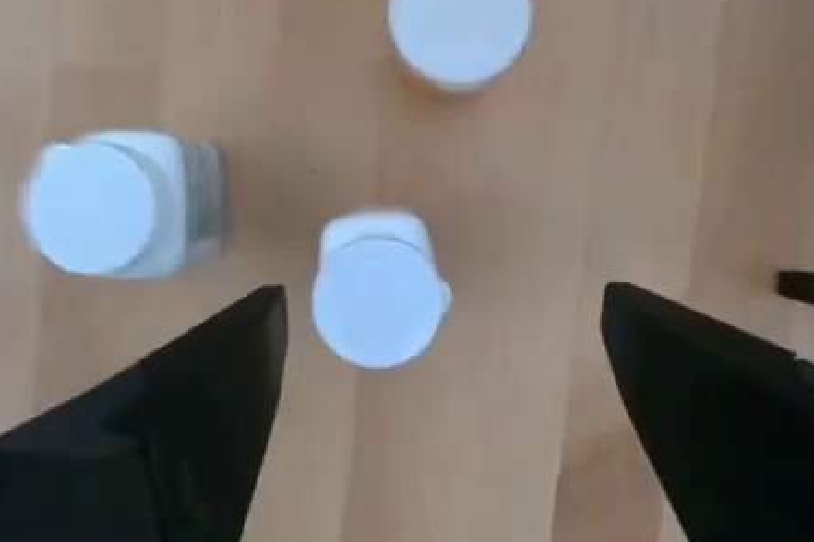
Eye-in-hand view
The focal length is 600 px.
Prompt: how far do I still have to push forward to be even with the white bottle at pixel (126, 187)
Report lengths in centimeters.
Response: 6.8 centimeters

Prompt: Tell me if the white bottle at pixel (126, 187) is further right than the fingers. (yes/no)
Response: no

